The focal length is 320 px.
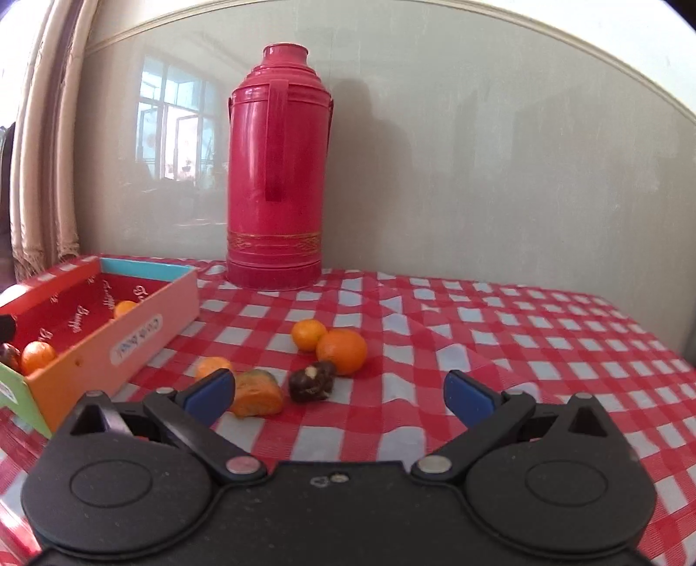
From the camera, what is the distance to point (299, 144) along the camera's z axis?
0.388m

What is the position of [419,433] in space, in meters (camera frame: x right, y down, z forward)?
(0.052, 0.091, 0.196)

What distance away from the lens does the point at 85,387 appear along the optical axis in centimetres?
17.1

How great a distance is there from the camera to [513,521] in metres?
0.037

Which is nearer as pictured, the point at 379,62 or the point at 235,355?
the point at 235,355

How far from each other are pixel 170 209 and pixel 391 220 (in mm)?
440

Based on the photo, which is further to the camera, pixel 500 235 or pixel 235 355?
pixel 500 235

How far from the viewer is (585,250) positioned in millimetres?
524

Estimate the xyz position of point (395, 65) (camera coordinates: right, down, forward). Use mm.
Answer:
(96, -403, 459)

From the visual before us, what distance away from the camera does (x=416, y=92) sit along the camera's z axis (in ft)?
1.553

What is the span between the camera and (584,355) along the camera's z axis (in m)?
0.309

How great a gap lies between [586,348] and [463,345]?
7.23 inches

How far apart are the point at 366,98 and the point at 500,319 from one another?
1.374ft

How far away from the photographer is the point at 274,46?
36.1 centimetres

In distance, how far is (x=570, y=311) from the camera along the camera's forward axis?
17.42 inches

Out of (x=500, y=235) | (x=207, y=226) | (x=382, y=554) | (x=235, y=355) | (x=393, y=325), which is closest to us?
(x=382, y=554)

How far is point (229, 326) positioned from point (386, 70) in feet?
1.602

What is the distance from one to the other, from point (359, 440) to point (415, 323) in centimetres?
18.2

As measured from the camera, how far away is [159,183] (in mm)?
566

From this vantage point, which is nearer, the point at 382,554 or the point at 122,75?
the point at 382,554

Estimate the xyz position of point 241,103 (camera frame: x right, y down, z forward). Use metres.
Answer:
(-0.135, -0.262, 0.373)

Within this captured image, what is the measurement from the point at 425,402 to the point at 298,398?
100 mm

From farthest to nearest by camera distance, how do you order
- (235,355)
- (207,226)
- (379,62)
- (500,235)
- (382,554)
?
(207,226) → (500,235) → (379,62) → (235,355) → (382,554)
